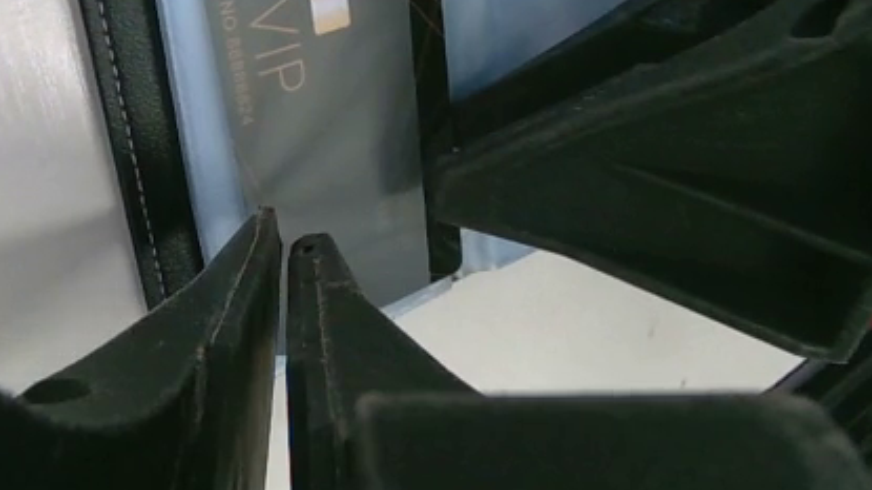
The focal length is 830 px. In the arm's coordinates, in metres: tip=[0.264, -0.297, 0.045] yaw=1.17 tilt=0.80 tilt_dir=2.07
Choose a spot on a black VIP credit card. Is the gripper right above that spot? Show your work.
Black VIP credit card: at (322, 108)
Going straight down, the gripper lands at: (263, 238)
Offset right in the image ≈ 0.021 m
Offset up in the image ≈ 0.020 m
Image right, in the arm's axes = (cos(yaw), sin(yaw)) = (cos(1.17), sin(1.17)) = (0.390, 0.921)
Image up, in the arm's axes = (-sin(yaw), cos(yaw)) = (-0.921, 0.390)
Move = offset right * image right + offset up * image up = 0.021 * (0.390, 0.921) + 0.020 * (-0.921, 0.390) = (-0.010, 0.027) m
Goal = tip + move = (0.264, -0.297) + (-0.010, 0.027) = (0.254, -0.270) m
Length of the move = sqrt((-0.010)^2 + 0.027^2) = 0.029 m
Lined up (within 0.02 m)? 0.029 >= 0.02, so no
